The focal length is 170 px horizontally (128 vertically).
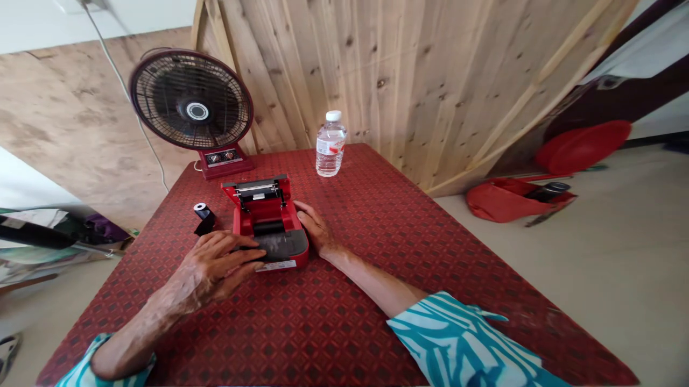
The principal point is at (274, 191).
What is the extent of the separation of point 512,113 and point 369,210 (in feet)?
3.70

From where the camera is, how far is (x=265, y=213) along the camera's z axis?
1.223 ft

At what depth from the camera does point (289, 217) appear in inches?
12.84

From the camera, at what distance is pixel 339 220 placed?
39.5 cm

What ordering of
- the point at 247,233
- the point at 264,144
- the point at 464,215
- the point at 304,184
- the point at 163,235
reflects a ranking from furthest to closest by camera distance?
the point at 464,215 → the point at 264,144 → the point at 304,184 → the point at 163,235 → the point at 247,233

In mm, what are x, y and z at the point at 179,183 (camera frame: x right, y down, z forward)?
(-331, -36, 605)

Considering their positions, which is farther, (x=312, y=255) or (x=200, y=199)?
(x=200, y=199)

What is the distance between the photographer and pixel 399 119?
771mm

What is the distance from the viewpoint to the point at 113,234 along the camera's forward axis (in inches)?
48.86

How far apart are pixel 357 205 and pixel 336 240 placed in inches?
6.84

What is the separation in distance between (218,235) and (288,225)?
0.13 meters

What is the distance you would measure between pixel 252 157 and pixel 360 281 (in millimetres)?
600

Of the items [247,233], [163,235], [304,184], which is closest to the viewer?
[247,233]

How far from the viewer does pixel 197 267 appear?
0.19 meters

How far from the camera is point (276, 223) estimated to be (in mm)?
362

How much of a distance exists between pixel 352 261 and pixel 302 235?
0.10 metres

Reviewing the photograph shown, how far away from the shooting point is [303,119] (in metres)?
0.72

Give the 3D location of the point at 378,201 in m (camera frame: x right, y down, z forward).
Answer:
(0.259, 0.033, 0.426)

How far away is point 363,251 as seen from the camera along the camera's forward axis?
13.02 inches

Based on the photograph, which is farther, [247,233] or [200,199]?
[200,199]

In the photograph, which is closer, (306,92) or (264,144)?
(306,92)

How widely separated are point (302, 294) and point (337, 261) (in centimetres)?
9.2

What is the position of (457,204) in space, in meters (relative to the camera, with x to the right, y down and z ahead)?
(1.345, 0.127, 1.265)
